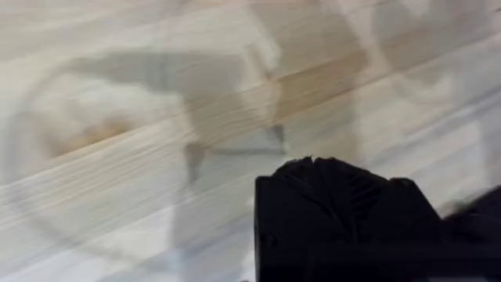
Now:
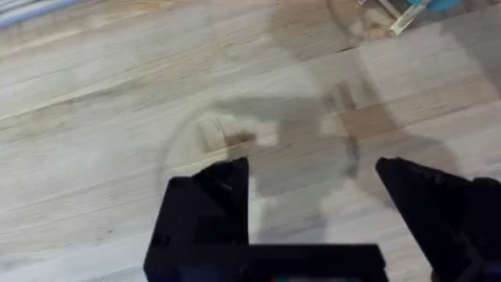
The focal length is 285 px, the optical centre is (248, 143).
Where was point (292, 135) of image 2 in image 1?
[192, 118]
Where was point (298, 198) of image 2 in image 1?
[208, 202]
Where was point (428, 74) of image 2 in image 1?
[350, 34]
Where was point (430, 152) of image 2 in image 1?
[353, 127]
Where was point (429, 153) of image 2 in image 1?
[352, 129]
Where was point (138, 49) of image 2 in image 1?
out of view
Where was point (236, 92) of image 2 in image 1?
[98, 56]
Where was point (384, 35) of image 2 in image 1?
out of view
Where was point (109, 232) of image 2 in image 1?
out of view
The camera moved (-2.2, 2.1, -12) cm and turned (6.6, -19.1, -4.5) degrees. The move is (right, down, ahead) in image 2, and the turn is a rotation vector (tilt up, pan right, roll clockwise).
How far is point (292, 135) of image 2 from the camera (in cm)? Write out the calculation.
Match in image 1: (192, 118)
Lens distortion: small
Corrected for the turn = (192, 118) rotated by (-6.6, 19.1, 4.5) degrees = (289, 151)
Parallax in y = 151 − 135 = 16 px
Pixels from centre = 151 − 143 = 8 px
Depth = (focal length × move down − pixels from centre × move ahead) / parallax = (285 × 2.1 − 8 × (-12)) / 16 = (598.5 − (-96)) / 16 = 694.5 / 16 = 43.4 cm
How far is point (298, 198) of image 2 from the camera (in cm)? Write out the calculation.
Match in image 1: (208, 202)
Lens distortion: small
Corrected for the turn = (208, 202) rotated by (-6.6, 19.1, 4.5) degrees = (298, 238)
Parallax in y = 238 − 198 = 40 px
Pixels from centre = 238 − 143 = 95 px
Depth = (focal length × move down − pixels from centre × move ahead) / parallax = (285 × 2.1 − 95 × (-12)) / 40 = (598.5 − (-1140)) / 40 = 1738.5 / 40 = 43.5 cm
